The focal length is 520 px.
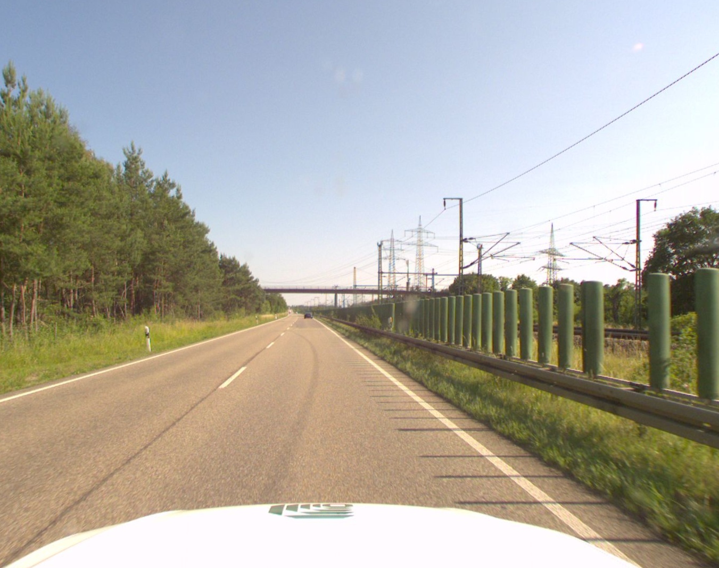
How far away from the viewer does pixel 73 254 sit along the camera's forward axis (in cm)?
2106

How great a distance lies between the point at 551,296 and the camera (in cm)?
843

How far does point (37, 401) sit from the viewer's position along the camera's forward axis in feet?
28.8

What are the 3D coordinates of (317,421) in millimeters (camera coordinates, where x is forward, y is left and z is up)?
(7187, 622, -1927)

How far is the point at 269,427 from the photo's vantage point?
6644mm

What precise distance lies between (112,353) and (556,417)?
1795 centimetres

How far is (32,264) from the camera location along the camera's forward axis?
1835 cm

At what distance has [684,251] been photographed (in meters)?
75.4

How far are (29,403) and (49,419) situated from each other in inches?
65.4

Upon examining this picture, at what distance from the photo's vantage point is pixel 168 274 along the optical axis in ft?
129

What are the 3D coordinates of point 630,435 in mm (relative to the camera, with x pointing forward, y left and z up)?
(5852, -2878, -1626)

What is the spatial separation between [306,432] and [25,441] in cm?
342

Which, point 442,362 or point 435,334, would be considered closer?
point 442,362

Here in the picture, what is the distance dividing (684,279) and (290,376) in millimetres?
77019

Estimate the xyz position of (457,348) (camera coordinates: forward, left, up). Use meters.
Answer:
(13.46, -2.43, -1.65)

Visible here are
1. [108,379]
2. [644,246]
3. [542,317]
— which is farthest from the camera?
[644,246]

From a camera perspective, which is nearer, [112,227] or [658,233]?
[112,227]

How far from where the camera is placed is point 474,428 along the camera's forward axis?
6.74m

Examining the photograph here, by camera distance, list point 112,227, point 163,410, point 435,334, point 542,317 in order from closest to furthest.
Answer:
point 163,410
point 542,317
point 435,334
point 112,227

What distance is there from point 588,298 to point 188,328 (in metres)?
30.4

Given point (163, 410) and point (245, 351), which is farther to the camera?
point (245, 351)

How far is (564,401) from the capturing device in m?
7.26

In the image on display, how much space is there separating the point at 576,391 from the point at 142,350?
1753 cm
